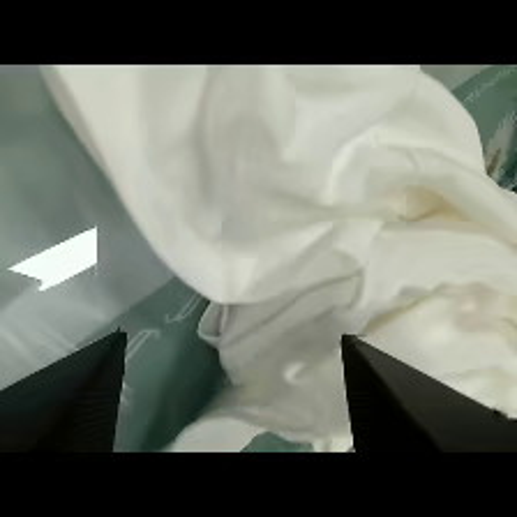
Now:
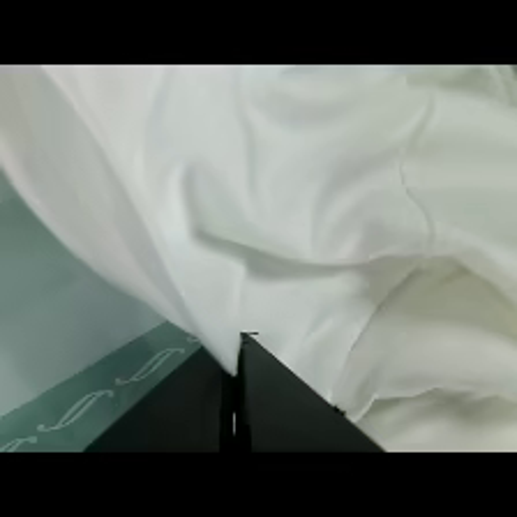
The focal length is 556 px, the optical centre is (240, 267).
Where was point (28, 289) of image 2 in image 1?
[52, 227]
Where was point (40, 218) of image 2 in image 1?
[81, 139]
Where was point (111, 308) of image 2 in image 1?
[119, 263]
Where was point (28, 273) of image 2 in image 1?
[55, 206]
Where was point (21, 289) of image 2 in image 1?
[45, 226]
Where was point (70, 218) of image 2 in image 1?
[107, 144]
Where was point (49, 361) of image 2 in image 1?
[53, 323]
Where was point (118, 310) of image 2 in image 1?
[124, 266]
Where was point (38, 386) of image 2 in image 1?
[36, 356]
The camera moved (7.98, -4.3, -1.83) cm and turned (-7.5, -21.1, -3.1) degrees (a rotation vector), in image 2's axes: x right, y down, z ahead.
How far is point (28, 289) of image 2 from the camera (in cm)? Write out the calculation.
Match in image 1: (52, 227)
Lens distortion: small
Without the rotation = (52, 227) rotated by (7.5, 21.1, 3.1) degrees = (267, 152)
Disparity in x = 267 - 28 = 239 px
Pixels from centre = 267 - 240 = 27 px
Depth = (focal length * move right - pixels from centre * move ahead) / disparity = (556 * 7.98 - 27 * (-1.83)) / 239 = (4436.88 - (-49.41)) / 239 = 4486.29 / 239 = 18.8 cm
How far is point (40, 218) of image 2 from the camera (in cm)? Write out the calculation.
Match in image 1: (81, 139)
Lens distortion: small
Without the rotation = (81, 139) rotated by (7.5, 21.1, 3.1) degrees = (297, 62)
Disparity in x = 297 - 40 = 257 px
Pixels from centre = 297 - 240 = 57 px
Depth = (focal length * move right - pixels from centre * move ahead) / disparity = (556 * 7.98 - 57 * (-1.83)) / 257 = (4436.88 - (-104.31)) / 257 = 4541.19 / 257 = 17.7 cm
